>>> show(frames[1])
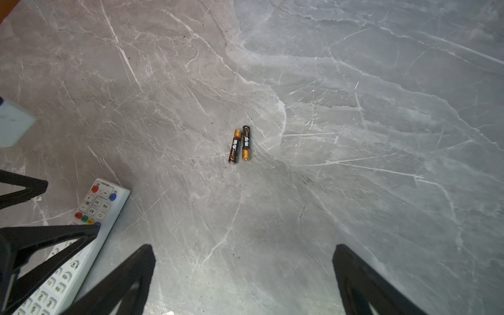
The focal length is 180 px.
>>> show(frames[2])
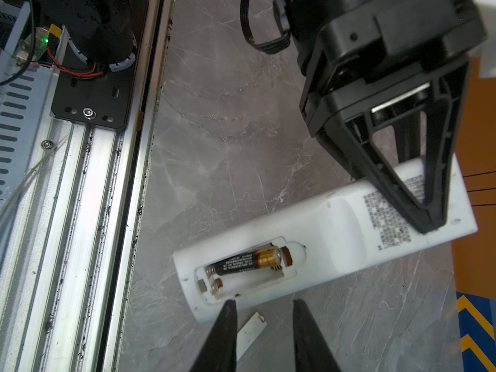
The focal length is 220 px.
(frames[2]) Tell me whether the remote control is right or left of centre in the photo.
Right.

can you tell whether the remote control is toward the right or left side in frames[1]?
Left.

